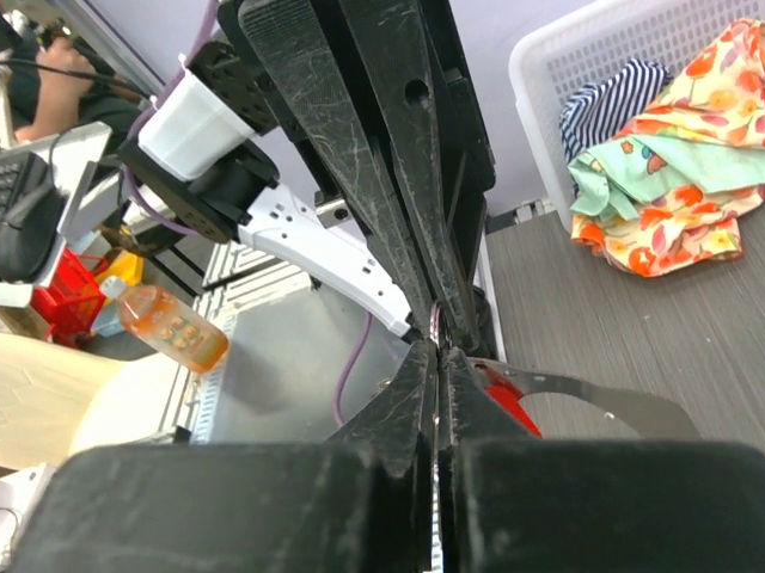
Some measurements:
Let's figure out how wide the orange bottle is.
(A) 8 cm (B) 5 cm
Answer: A
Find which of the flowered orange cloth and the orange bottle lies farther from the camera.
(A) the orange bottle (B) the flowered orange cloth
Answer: A
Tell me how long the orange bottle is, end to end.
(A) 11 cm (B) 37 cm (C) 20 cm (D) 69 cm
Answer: C
